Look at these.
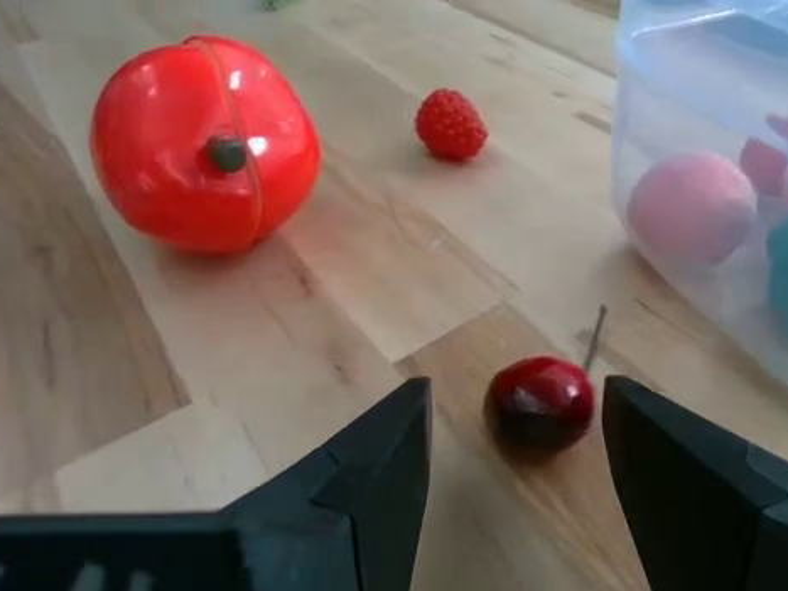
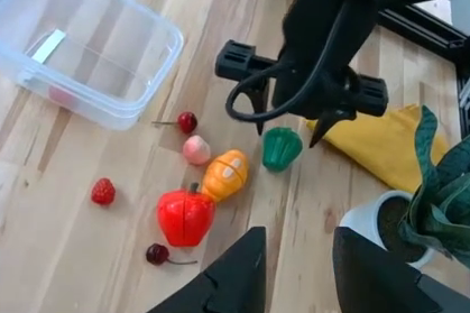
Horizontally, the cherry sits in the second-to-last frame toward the right.
